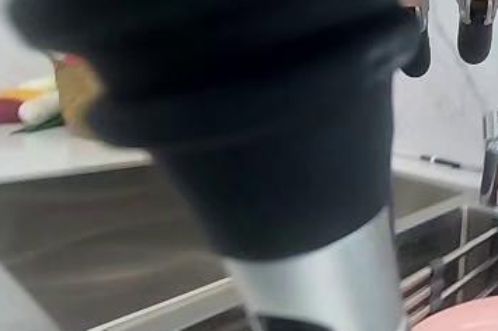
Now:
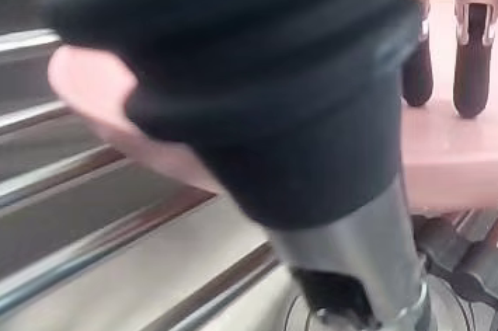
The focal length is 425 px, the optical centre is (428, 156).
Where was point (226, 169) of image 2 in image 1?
on the gripper
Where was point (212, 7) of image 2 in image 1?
on the gripper
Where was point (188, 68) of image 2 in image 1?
on the gripper
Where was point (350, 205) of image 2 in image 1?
on the gripper
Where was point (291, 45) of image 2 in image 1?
on the gripper
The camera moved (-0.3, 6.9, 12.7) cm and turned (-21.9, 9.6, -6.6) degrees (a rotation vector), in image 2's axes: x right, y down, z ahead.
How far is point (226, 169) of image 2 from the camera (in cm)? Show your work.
In image 1: it moves with the camera, so can't triangulate
Depth by eye ≈ 5.5 cm
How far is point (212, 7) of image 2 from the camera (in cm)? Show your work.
In image 1: it moves with the camera, so can't triangulate
Depth by eye ≈ 4.3 cm
